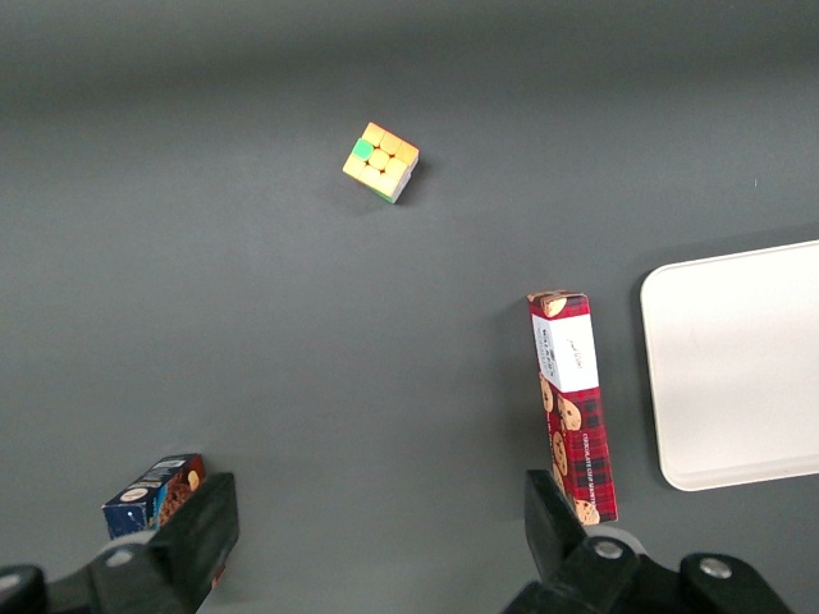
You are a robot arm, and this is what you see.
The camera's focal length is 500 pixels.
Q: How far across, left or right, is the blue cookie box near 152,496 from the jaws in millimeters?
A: About 251 millimetres to the left, I think.
